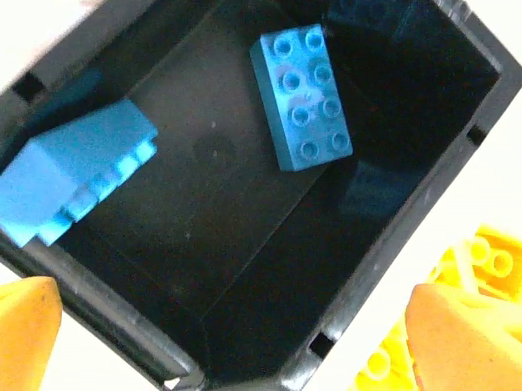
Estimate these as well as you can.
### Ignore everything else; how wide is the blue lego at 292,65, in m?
0.035

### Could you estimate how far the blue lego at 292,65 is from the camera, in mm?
184

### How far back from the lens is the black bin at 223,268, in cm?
19.1

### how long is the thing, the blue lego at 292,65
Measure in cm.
6.5

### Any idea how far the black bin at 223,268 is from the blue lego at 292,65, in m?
0.103

